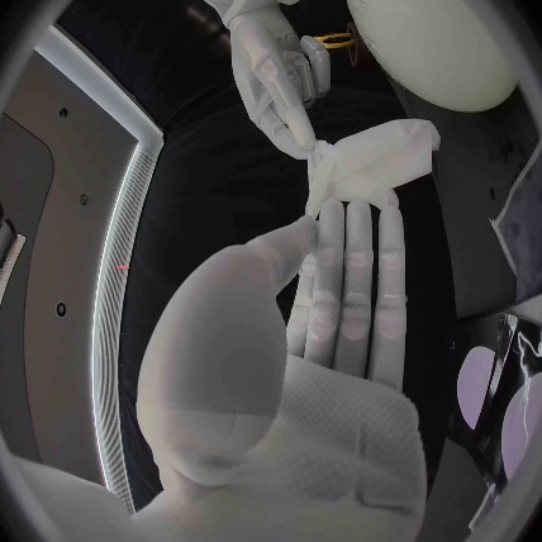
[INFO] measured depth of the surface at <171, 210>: 95.7 centimetres
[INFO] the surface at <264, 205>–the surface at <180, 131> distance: 108.3 centimetres
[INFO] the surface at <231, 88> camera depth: 90.9 centimetres
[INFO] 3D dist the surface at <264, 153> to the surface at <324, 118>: 32.9 centimetres
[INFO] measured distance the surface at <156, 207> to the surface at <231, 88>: 85.3 centimetres
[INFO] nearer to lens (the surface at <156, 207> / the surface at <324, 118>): The surface at <324, 118>
